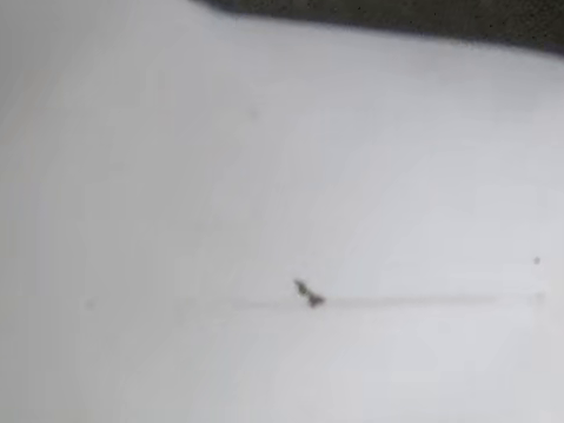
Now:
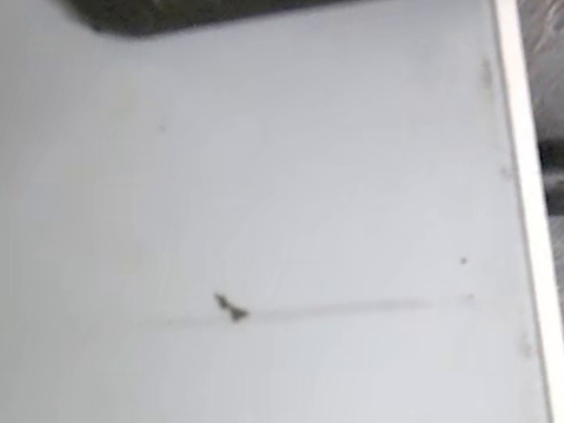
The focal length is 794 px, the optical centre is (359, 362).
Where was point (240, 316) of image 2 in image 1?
moved
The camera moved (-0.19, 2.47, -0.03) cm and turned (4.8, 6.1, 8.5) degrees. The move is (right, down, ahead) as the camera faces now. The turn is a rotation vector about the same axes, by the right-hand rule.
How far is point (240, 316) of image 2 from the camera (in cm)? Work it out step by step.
In image 1: it moved, so can't triangulate
Depth by eye ≈ 8.0 cm
